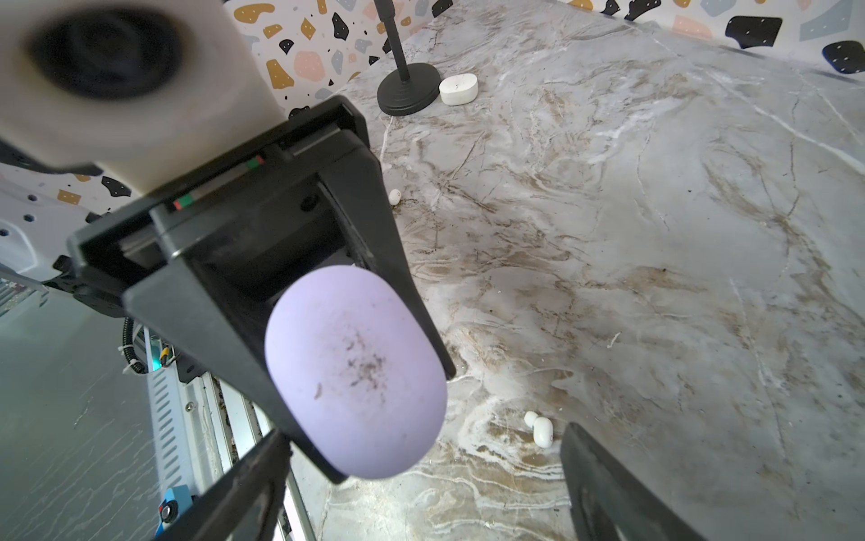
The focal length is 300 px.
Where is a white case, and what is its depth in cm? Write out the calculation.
Location: (458, 91)
Opposite edges: (439, 92), (478, 87)
Apparent span = √((478 − 439)² + (92 − 87)²) = 39 px
Physical span ≈ 5.9 cm
Depth = focal length × physical span ÷ apparent span = 300 × 5.9 ÷ 39 = 45.4 cm
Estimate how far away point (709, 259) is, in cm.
28.7
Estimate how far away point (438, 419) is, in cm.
9.1
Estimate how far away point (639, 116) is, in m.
0.383
